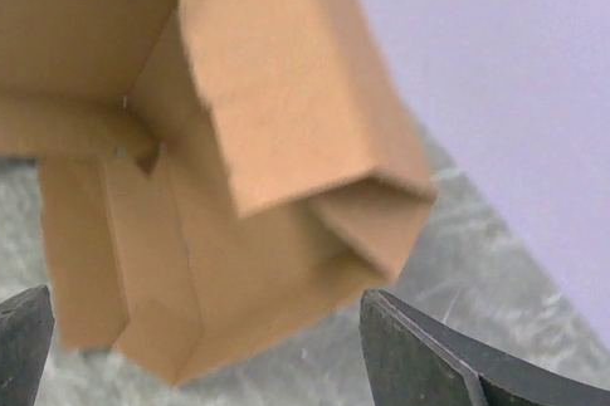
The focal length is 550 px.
Quick one: is the paper box seen at x=152, y=60 leftward of the tool tip?
(A) Yes (B) No

A

how far do I still have to push forward to be even with the paper box seen at x=152, y=60
(A) 19 centimeters (B) 34 centimeters

B

